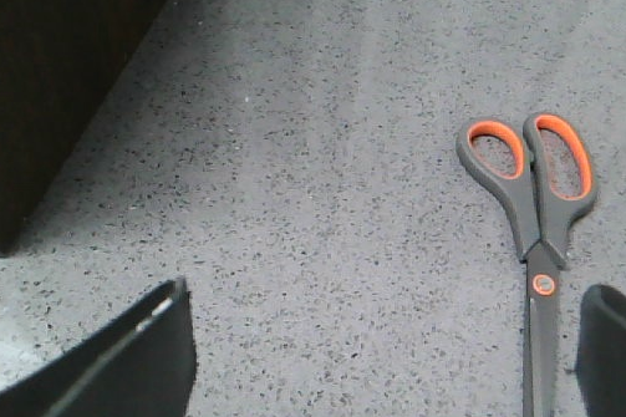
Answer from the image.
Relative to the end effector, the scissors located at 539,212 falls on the right.
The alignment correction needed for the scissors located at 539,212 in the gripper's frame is 8 cm to the right and 7 cm down.
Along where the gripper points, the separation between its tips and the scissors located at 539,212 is 19 cm.
